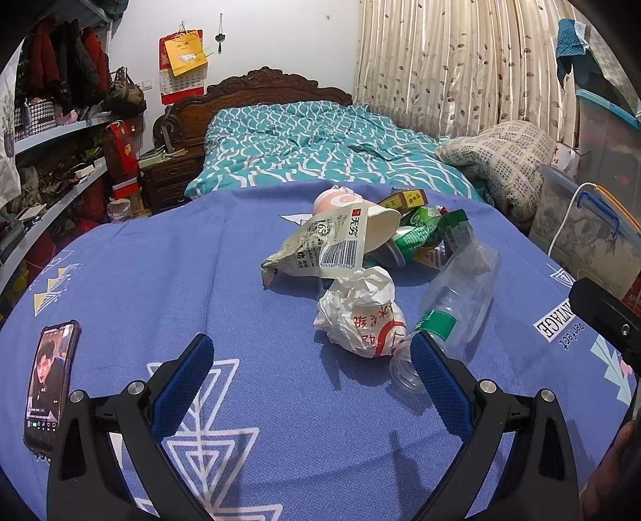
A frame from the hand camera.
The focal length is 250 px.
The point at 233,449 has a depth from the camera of 13 centimetres.
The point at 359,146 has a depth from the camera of 105 centimetres.
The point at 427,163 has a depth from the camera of 75 centimetres.
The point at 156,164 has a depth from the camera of 134 centimetres.
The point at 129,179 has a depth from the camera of 132 centimetres.
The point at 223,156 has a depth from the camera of 83 centimetres.
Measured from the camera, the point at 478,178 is 69 centimetres away.
